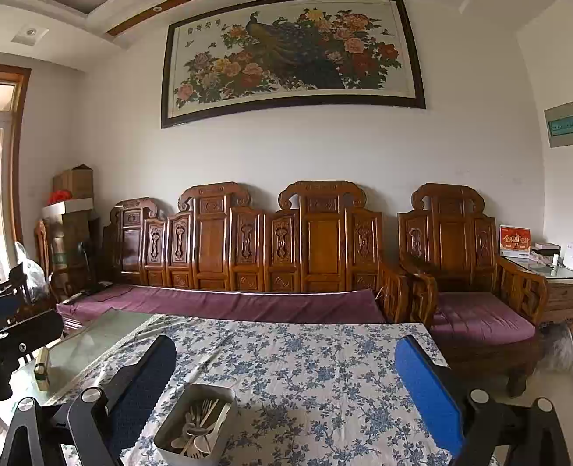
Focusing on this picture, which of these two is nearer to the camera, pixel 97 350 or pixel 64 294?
pixel 97 350

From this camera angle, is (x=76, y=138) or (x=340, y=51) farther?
(x=76, y=138)

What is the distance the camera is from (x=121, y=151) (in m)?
1.84

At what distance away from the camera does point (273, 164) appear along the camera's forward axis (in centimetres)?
166.0

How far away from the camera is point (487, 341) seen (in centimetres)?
83.6

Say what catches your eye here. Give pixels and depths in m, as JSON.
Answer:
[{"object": "tin", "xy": [181, 452], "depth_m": 0.343}]

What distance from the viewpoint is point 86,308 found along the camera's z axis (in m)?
1.27

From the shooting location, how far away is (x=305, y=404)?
523 millimetres

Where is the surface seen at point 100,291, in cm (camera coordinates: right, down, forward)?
(-137.4, 38.8, 160.8)

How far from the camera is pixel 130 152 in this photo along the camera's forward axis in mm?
1823

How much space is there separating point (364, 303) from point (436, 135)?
3.745 feet

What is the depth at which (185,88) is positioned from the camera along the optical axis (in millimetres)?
1670

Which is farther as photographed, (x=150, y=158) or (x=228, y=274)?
(x=150, y=158)

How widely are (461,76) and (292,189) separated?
1.46m

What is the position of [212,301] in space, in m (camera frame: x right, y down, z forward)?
(-0.419, 0.381, 1.444)

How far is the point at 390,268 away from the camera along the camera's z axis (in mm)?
1188

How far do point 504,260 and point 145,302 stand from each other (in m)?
2.21

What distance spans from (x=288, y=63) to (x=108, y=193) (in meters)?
1.71
